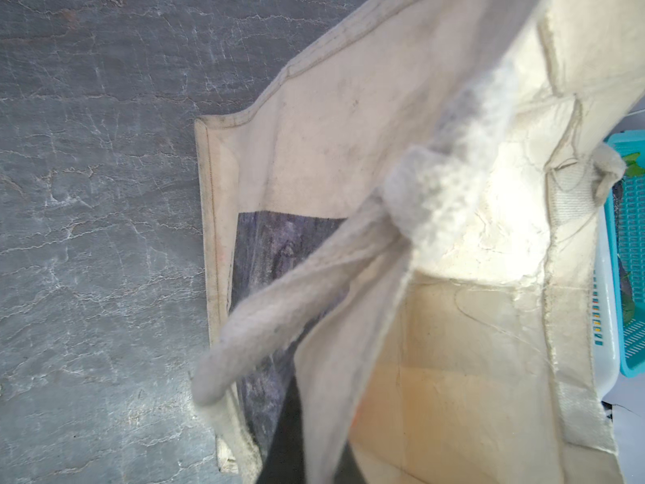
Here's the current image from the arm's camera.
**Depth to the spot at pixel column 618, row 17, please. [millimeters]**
It's about 105 mm away.

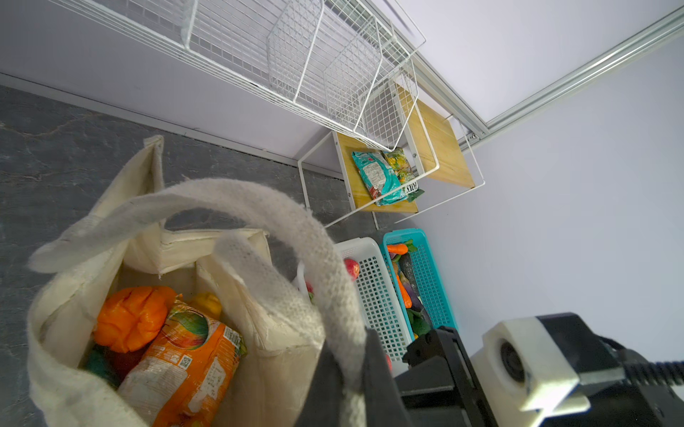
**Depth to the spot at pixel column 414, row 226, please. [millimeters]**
It's about 926 mm away.

